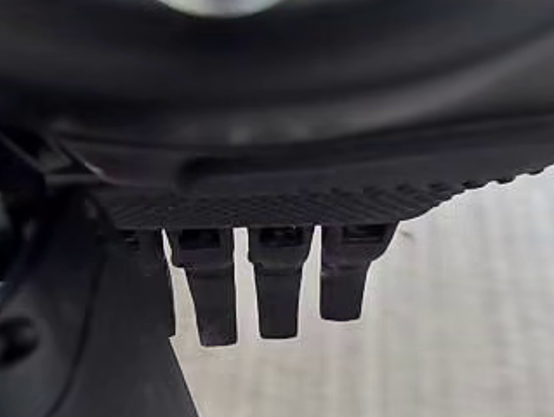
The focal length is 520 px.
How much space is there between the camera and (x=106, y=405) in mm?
63

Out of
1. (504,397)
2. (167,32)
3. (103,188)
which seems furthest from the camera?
(504,397)

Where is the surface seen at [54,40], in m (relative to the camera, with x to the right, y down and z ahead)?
(-0.022, -0.016, 0.052)

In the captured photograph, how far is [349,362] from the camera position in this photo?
0.67m

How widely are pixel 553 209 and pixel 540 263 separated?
0.10 m

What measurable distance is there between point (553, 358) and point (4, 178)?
2.383 ft

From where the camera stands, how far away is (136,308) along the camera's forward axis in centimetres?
7.4

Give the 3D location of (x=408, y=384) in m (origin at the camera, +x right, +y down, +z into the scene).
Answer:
(0.163, 0.220, 0.648)

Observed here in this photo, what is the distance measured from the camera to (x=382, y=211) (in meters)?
0.10

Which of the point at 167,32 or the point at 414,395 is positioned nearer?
the point at 167,32

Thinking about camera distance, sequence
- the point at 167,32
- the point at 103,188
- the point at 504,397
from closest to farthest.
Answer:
1. the point at 167,32
2. the point at 103,188
3. the point at 504,397

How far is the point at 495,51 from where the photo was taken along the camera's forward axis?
5.7cm

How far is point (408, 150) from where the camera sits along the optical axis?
0.07m

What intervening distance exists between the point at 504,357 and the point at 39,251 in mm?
701

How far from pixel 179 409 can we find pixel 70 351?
3.0 centimetres

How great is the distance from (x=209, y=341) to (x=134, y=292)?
0.10 metres

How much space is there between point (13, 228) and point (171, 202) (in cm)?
2.7

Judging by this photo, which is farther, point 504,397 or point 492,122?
point 504,397

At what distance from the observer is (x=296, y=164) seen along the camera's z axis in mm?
68

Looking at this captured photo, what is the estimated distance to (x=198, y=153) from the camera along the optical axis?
0.210 ft

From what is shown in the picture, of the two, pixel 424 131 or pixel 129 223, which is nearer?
pixel 424 131

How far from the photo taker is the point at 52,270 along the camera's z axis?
0.195ft

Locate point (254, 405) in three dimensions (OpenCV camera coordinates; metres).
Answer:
(-0.029, 0.250, 0.648)
